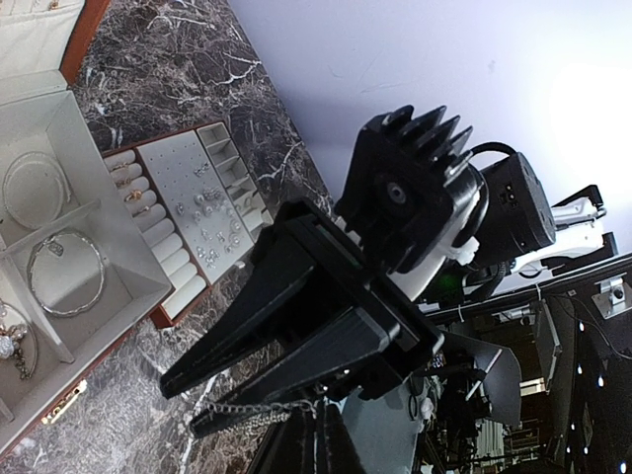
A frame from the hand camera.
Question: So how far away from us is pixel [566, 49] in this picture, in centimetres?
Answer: Its depth is about 43.8 centimetres.

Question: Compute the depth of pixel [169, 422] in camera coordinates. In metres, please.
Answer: About 0.246 metres.

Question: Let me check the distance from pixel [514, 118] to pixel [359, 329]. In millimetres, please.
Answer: Estimated: 617 millimetres.

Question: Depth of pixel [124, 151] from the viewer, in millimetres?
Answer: 264 millimetres.

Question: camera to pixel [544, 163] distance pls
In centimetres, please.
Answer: 55.2 centimetres, roughly.

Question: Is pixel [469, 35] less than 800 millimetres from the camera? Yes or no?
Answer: Yes.

